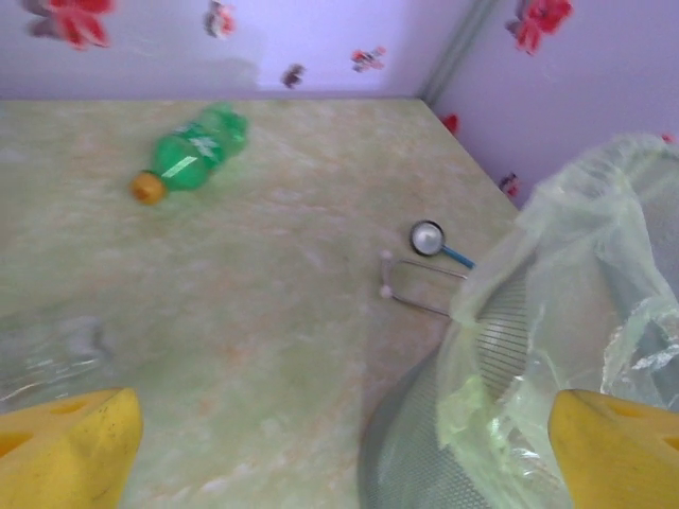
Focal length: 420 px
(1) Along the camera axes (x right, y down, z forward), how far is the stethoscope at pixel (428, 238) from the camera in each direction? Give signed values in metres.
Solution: 0.111, -0.020, 0.526
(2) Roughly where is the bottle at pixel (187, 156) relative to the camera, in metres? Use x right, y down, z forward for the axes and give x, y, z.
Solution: -0.152, -0.097, 0.414
